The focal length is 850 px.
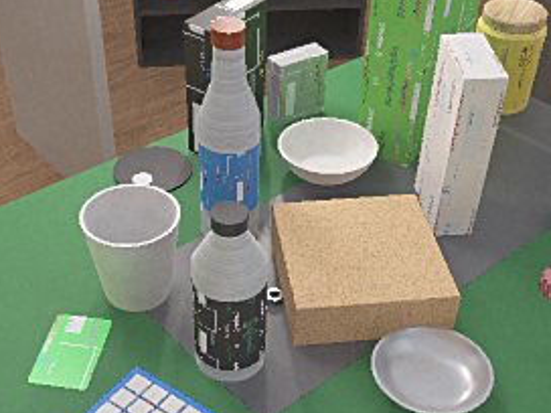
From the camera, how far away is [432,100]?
2.934 ft

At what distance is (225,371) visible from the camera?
0.729 m

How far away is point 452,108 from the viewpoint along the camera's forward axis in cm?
82.7

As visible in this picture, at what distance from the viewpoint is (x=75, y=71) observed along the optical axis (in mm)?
1956

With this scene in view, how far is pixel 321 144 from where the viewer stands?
1015mm

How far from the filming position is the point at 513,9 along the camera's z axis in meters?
1.047

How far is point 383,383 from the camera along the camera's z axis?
72.6 cm

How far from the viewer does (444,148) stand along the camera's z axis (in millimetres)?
855
